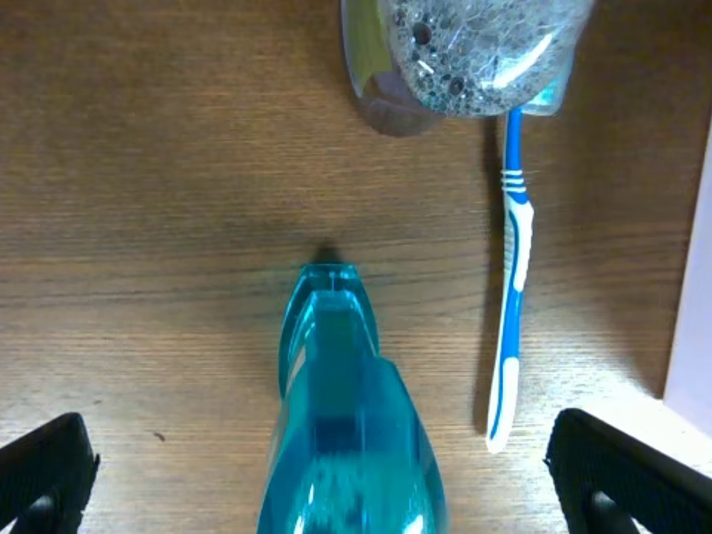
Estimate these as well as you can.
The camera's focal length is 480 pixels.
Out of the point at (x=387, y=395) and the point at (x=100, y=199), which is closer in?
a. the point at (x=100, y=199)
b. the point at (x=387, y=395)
b
